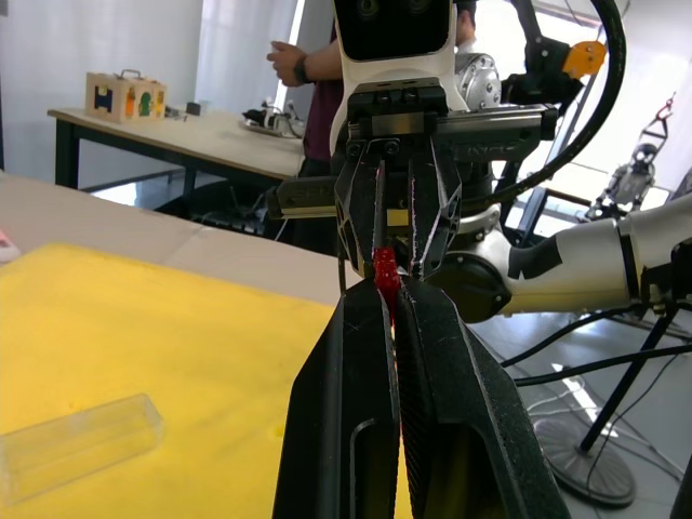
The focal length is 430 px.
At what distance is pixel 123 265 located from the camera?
1.708ft

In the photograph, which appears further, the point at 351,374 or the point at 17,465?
the point at 17,465

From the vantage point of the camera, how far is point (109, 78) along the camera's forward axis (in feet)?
3.74

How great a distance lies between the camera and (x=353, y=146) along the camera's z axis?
0.17m

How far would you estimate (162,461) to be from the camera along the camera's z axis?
0.957 feet

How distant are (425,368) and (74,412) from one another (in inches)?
12.95

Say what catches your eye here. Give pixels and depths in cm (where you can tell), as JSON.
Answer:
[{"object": "clear cover", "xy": [77, 446]}, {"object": "red fuse", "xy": [386, 269], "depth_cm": 9.4}]

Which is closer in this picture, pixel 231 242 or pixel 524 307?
pixel 524 307

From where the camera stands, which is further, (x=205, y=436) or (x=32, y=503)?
(x=205, y=436)

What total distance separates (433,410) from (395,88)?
134mm

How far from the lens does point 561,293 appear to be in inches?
12.48

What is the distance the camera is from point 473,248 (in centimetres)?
32.1

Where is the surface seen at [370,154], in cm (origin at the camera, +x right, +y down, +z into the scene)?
(1.2, -3.6, 16.0)

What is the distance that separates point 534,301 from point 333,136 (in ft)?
0.71

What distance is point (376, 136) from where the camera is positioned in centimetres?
16.6

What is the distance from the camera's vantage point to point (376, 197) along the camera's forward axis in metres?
0.14

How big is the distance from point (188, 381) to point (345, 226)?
0.961 feet

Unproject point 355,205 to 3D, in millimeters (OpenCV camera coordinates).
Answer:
(5, -14, 134)
